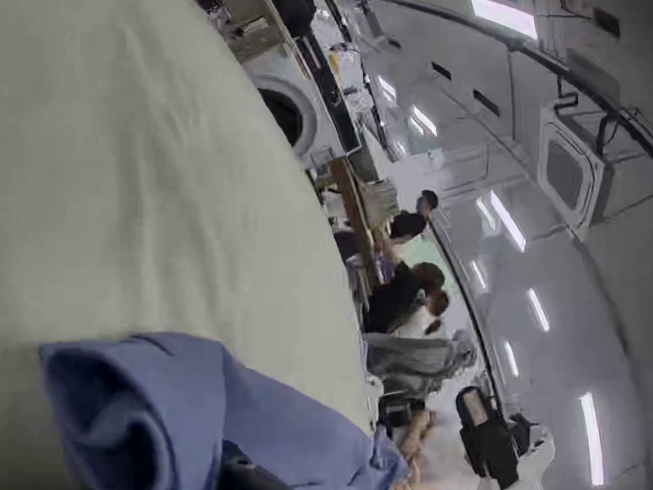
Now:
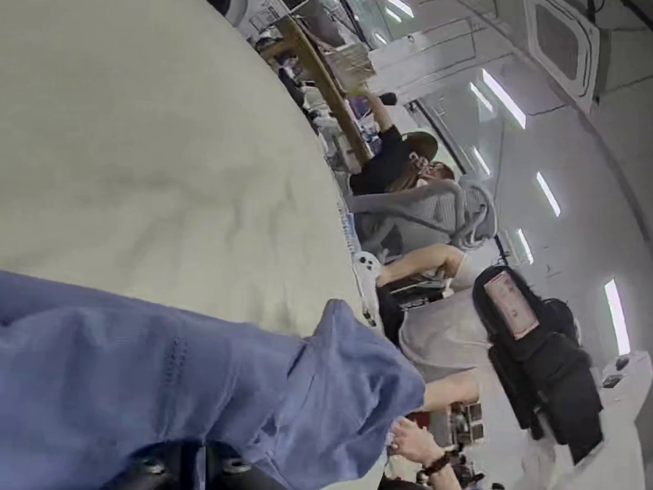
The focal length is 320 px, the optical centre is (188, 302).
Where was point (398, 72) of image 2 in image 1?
[414, 186]
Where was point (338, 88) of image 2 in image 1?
[367, 222]
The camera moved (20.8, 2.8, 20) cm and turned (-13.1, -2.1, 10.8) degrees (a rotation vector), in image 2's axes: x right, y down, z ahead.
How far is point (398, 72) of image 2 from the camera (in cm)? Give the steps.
Match in image 1: (414, 186)
Lens distortion: too large to triangulate
Estimated depth ≈ 408.1 cm
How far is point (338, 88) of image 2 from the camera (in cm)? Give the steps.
Match in image 1: (367, 222)
Lens distortion: too large to triangulate
Estimated depth ≈ 117.2 cm
